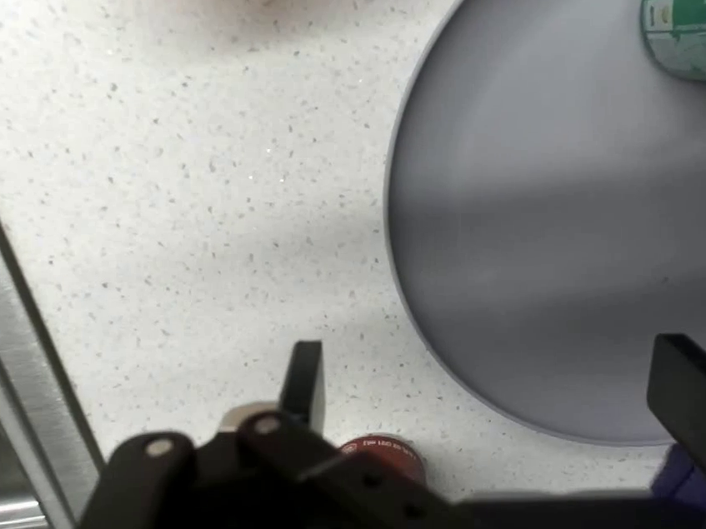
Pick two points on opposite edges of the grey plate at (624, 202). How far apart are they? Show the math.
Physical span ≈ 19.7 cm
Edge pixels: (643, 51), (643, 443)
Span in the image = 443 - 51 = 392 px
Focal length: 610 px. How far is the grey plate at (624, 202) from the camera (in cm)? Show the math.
Depth = focal length · physical span / span in the image = 610 · 19.7 / 392 = 30.7 cm
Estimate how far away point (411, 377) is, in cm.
32.6
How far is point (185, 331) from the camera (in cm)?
31.3
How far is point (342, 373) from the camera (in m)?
0.324
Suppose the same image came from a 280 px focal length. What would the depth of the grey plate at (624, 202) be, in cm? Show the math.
Depth = focal length · physical span / span in the image = 280 · 19.7 / 392 = 14.1 cm
